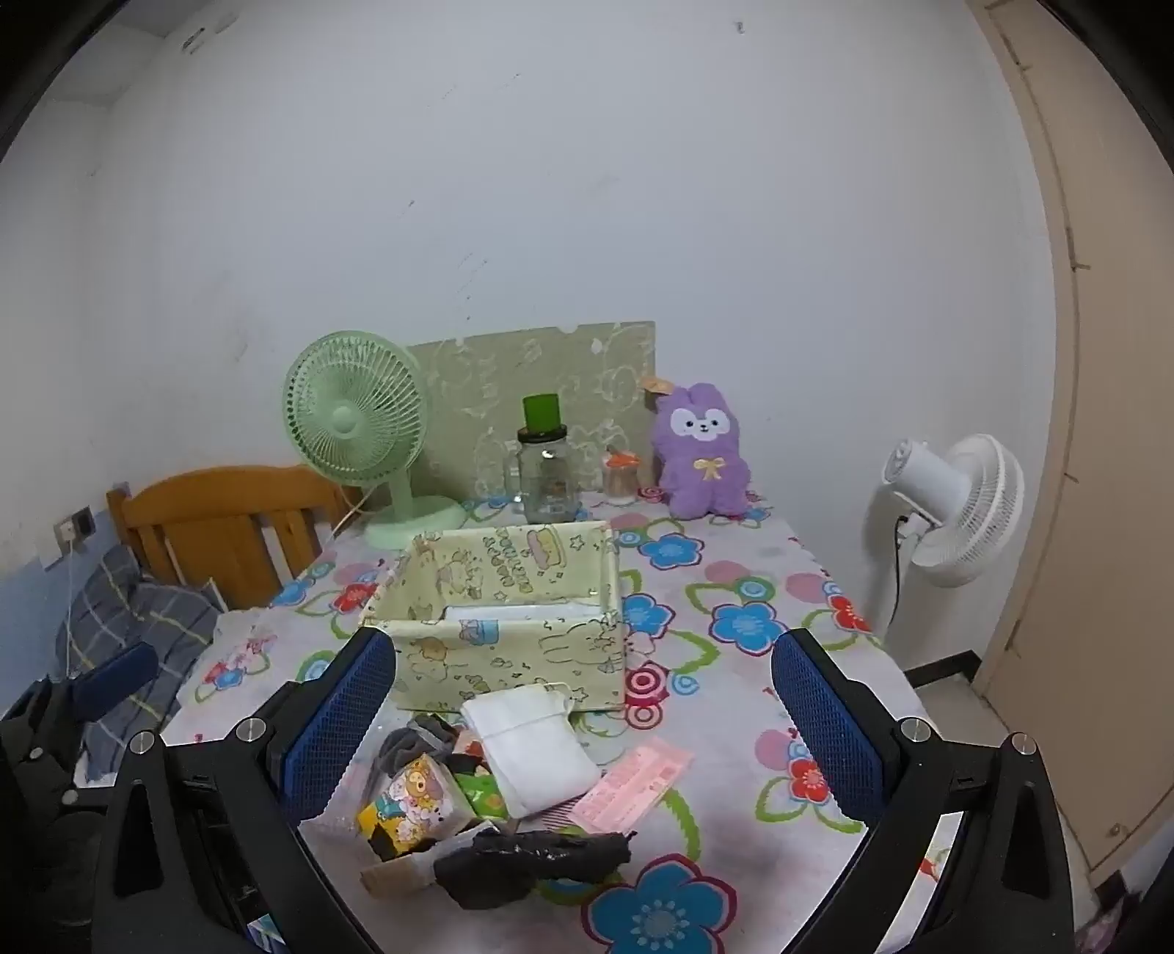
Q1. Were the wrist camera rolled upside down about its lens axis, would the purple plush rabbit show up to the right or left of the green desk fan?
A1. Left

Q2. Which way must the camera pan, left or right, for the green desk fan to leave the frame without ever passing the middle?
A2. Right

